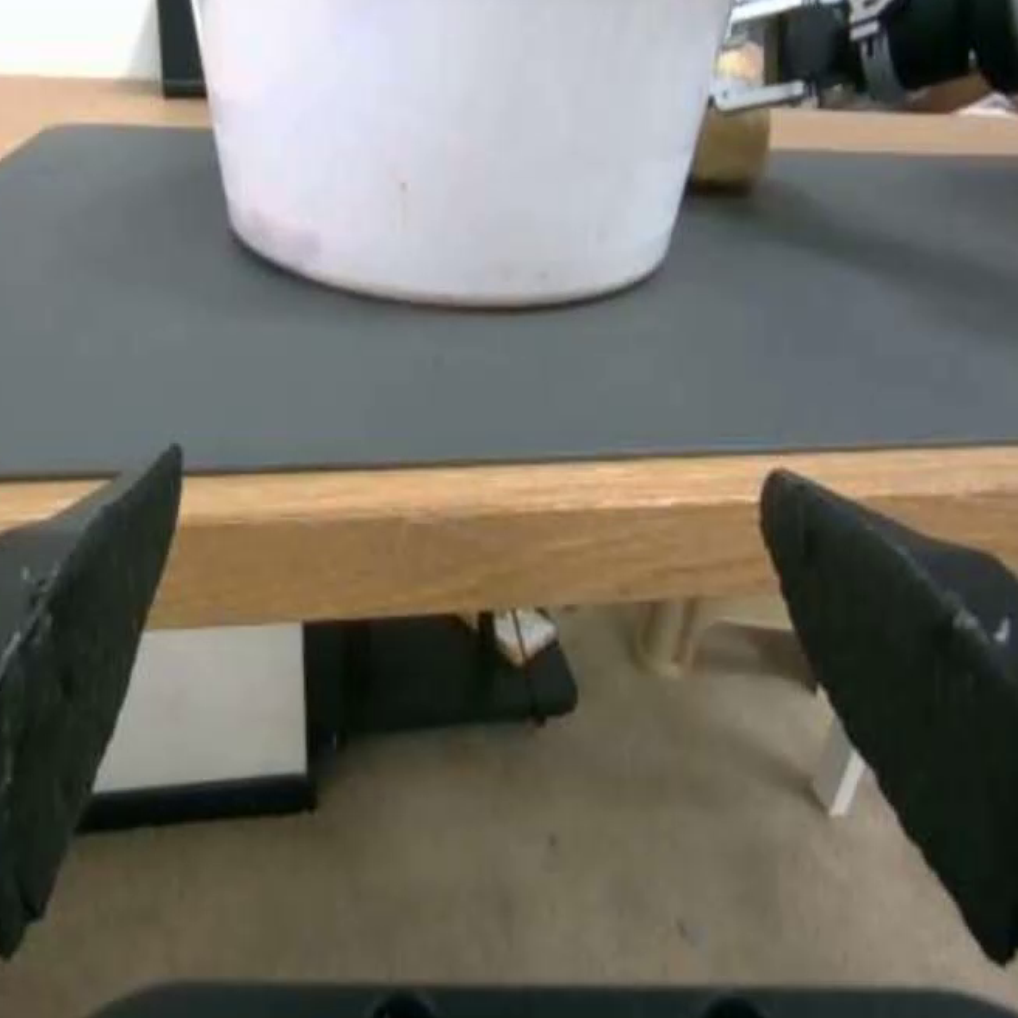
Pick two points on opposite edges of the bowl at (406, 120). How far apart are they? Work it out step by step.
Real span ≈ 18.8 cm
Opposite edges: (213, 120), (701, 120)
Span in the image = 701 - 213 = 488 px
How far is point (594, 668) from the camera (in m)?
1.387
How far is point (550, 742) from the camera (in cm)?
125.1
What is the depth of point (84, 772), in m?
0.097
